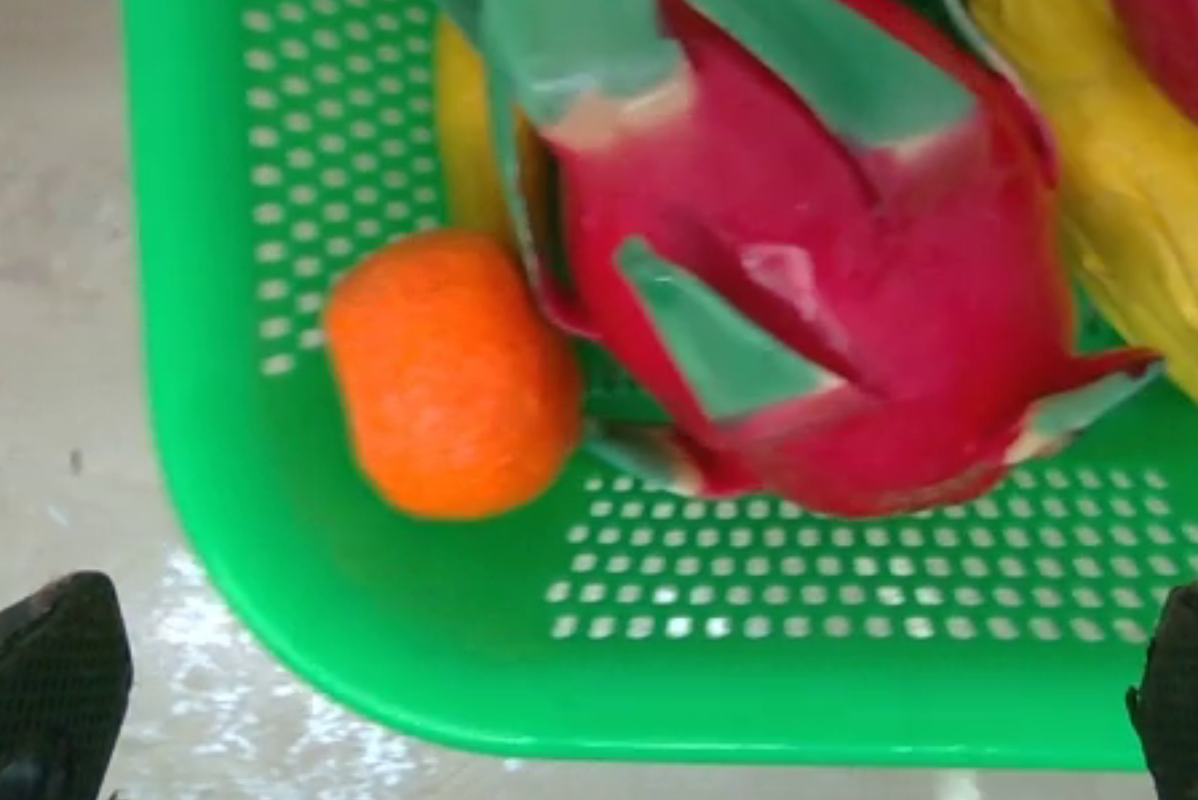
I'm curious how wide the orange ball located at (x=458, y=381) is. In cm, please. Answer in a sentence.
The orange ball located at (x=458, y=381) has a width of 4.4 centimeters.
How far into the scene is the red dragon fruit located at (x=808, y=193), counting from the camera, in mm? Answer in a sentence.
The distance between the lens and the red dragon fruit located at (x=808, y=193) is 171 millimeters.
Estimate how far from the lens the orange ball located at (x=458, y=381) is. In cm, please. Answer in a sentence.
The orange ball located at (x=458, y=381) has a depth from the camera of 19.1 centimeters.
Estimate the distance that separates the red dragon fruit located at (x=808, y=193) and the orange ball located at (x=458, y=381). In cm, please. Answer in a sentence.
The Euclidean distance from the red dragon fruit located at (x=808, y=193) to the orange ball located at (x=458, y=381) measures 7.1 centimeters.
